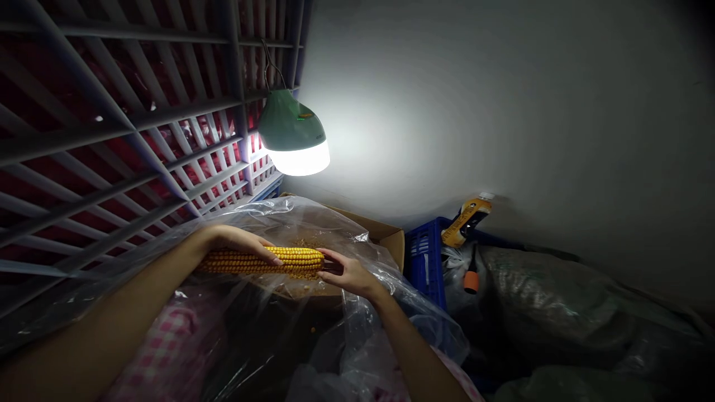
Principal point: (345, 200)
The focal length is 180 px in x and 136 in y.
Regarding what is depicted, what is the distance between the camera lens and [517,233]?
22.08 inches

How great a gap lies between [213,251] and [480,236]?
0.759m

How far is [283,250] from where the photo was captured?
305 mm

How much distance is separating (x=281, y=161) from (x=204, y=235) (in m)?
0.184

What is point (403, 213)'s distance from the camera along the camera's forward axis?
0.630m

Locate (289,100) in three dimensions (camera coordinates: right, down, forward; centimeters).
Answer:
(-7.2, -17.1, 22.6)

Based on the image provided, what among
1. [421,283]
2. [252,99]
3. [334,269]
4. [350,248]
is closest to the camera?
[252,99]

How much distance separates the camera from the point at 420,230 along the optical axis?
626mm

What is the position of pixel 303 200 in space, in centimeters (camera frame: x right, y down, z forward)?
(-9.8, -0.1, 40.6)

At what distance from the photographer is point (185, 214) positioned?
0.248 meters

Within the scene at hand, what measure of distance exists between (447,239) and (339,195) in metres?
0.390

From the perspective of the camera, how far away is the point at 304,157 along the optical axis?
1.023 ft

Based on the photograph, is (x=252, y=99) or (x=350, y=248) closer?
(x=252, y=99)

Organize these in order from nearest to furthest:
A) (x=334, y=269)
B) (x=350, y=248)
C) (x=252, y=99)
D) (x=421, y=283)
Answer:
1. (x=252, y=99)
2. (x=334, y=269)
3. (x=421, y=283)
4. (x=350, y=248)

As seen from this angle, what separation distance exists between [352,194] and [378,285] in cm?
40.8

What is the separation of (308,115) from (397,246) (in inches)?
21.91

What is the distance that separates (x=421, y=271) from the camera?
503 mm

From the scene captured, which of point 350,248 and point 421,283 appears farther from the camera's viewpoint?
point 350,248

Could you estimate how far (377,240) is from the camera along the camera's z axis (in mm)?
734

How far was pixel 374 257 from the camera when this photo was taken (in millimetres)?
539

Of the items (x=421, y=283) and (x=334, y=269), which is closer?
(x=334, y=269)

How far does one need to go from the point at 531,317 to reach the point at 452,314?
15.5 cm

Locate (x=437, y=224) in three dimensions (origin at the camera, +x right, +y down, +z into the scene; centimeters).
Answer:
(29.1, 10.1, 55.5)
